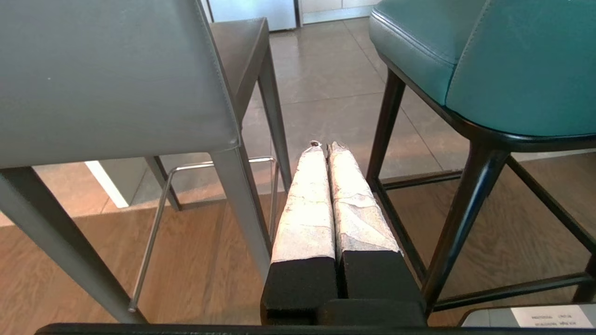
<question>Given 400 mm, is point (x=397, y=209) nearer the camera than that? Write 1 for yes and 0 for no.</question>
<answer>0</answer>
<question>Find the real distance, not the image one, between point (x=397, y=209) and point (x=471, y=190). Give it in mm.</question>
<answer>~558 mm</answer>
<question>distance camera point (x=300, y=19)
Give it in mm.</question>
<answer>I'd say 2289 mm.</answer>
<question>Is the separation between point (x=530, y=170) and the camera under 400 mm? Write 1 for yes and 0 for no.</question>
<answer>0</answer>
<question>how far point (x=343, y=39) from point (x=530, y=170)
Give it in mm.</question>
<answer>approx 1469 mm</answer>
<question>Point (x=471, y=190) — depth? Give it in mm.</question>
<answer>I'd say 413 mm.</answer>
